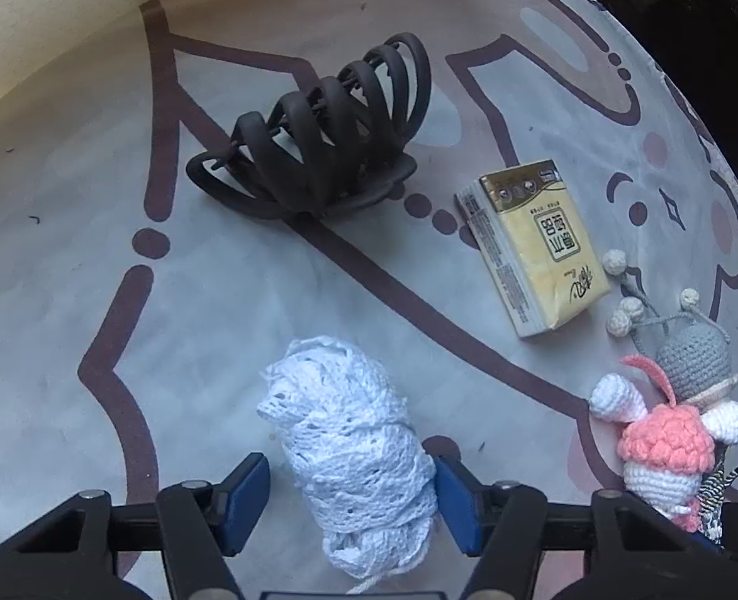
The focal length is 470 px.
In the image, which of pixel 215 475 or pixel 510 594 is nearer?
pixel 510 594

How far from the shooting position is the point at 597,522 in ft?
0.255

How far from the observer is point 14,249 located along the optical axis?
146 millimetres

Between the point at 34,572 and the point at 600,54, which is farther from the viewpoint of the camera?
the point at 600,54

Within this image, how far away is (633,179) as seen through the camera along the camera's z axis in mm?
282

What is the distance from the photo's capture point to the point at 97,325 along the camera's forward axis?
0.152m

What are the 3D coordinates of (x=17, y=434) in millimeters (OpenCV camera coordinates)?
(-128, 45, 130)

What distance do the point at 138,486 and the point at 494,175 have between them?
0.190 m

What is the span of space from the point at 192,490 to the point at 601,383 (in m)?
0.203

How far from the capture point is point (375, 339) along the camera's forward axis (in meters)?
0.187

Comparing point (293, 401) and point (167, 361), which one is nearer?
point (293, 401)

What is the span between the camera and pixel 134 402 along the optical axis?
0.150 metres

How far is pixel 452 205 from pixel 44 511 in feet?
0.705

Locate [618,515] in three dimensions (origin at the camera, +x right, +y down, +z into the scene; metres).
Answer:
(0.053, 0.043, 0.080)

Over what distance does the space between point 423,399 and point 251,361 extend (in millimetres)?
71

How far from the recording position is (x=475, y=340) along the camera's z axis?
0.203 m

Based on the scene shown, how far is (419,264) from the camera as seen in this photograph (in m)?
0.202
